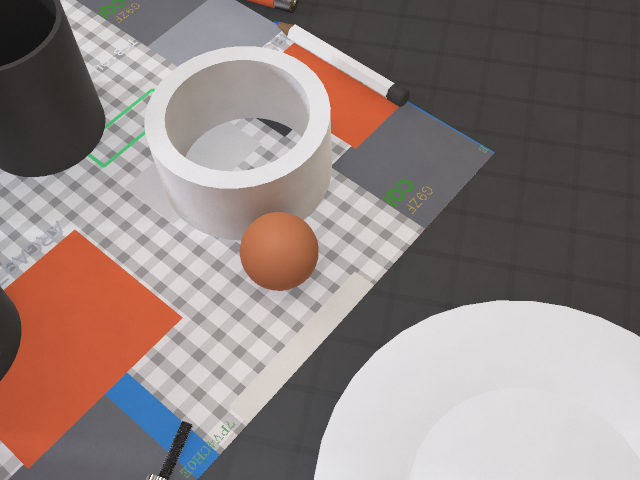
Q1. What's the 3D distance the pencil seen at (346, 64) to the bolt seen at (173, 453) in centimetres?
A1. 25.1 centimeters

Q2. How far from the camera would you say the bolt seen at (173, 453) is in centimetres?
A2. 35.1 centimeters

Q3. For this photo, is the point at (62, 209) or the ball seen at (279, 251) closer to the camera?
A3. the ball seen at (279, 251)

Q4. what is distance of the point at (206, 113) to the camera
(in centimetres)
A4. 45.1 centimeters

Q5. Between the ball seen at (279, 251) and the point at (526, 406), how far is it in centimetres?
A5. 13.7 centimeters

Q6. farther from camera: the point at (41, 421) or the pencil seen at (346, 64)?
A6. the pencil seen at (346, 64)

